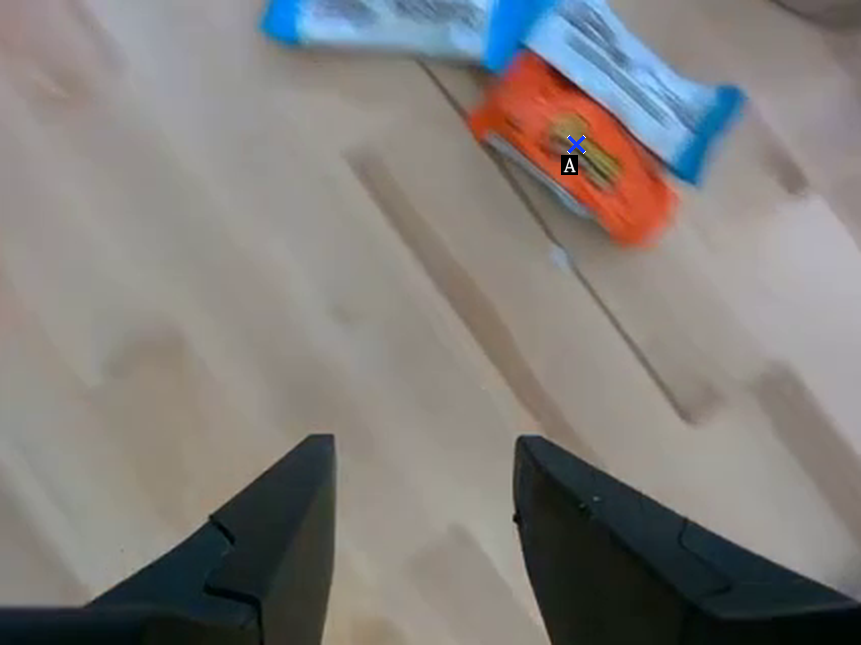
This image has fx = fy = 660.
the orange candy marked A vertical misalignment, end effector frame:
46mm up
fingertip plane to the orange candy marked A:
140mm
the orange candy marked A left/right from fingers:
56mm to the right
